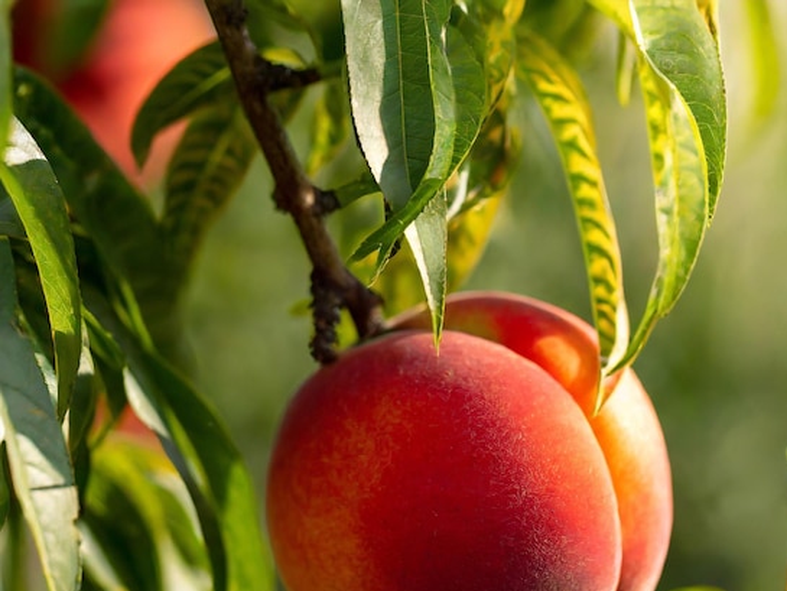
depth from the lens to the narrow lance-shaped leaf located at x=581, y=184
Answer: I'd say 12.9 inches.
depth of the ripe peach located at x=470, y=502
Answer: I'd say 12.0 inches.
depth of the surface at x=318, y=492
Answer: I'd say 12.6 inches.
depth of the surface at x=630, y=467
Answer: I'd say 13.1 inches.
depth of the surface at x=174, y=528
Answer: I'd say 16.3 inches.
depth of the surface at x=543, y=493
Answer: I'd say 12.2 inches.
